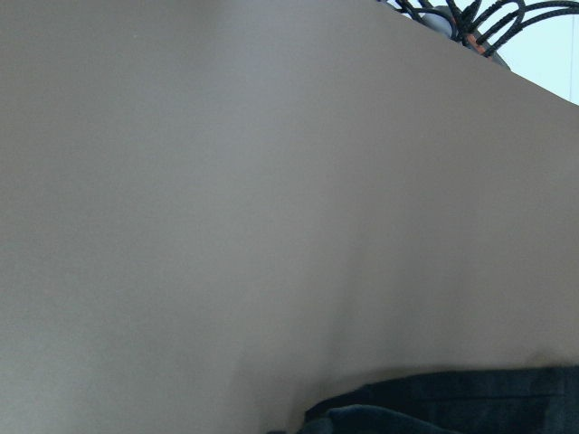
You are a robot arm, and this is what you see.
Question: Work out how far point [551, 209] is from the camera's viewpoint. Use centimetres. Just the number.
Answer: 31.7

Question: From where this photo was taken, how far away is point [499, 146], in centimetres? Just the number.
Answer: 32.5

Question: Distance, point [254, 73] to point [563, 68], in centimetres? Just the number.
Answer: 42.7

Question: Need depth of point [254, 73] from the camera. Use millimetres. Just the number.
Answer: 287

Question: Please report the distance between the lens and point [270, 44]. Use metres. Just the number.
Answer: 0.299

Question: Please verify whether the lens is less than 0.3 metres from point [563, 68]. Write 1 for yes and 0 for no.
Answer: 0

